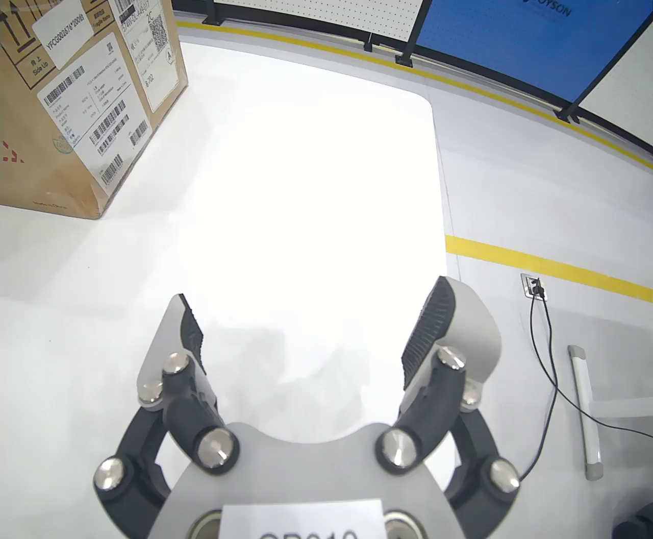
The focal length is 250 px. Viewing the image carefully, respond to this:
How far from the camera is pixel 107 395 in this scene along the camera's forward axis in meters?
0.164

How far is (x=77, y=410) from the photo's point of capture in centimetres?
15.7

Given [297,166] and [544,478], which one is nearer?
[297,166]

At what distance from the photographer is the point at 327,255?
9.20 inches

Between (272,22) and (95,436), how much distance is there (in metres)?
2.635

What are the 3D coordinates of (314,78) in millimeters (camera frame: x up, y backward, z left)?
(295, -358, 4)

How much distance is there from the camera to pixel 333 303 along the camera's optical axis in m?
0.215

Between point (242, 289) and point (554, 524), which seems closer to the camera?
point (242, 289)

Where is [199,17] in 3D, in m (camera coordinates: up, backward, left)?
(1.979, -1.718, 0.904)

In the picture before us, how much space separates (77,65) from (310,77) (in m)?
0.292

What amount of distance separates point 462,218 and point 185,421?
139.3 cm

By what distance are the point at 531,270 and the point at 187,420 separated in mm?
1481

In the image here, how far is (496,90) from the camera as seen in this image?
75.66 inches

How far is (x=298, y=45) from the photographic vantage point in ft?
5.664

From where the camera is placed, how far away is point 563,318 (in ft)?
3.313

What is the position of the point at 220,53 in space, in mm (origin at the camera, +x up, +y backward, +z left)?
(341, -359, 149)

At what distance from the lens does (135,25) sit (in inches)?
7.99

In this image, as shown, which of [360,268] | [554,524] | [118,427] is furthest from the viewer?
[554,524]

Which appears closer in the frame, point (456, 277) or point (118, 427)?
point (118, 427)

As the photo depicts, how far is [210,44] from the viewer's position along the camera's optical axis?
1560 mm

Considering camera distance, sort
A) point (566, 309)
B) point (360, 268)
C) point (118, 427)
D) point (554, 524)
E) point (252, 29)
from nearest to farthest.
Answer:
point (118, 427), point (360, 268), point (554, 524), point (566, 309), point (252, 29)

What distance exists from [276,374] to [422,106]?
433mm

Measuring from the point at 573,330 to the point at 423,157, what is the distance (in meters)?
1.240
